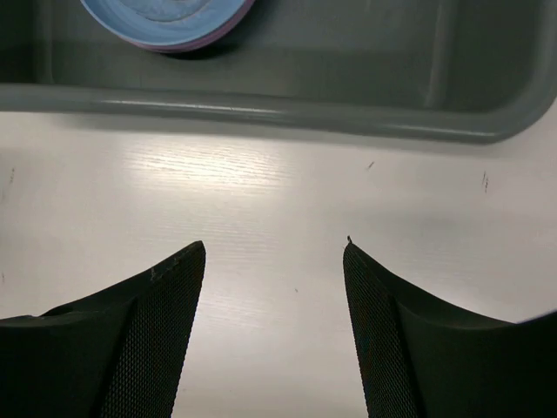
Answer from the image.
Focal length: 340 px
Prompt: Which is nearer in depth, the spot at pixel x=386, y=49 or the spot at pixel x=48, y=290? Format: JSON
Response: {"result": "spot at pixel x=386, y=49"}

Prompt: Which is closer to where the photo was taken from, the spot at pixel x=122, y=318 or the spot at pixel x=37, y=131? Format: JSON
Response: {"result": "spot at pixel x=122, y=318"}

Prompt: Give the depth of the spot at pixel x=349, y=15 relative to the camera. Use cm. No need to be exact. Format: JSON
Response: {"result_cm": 35}

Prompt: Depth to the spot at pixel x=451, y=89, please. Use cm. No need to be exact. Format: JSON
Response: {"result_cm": 32}

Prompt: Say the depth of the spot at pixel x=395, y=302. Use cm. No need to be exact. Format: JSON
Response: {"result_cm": 8}

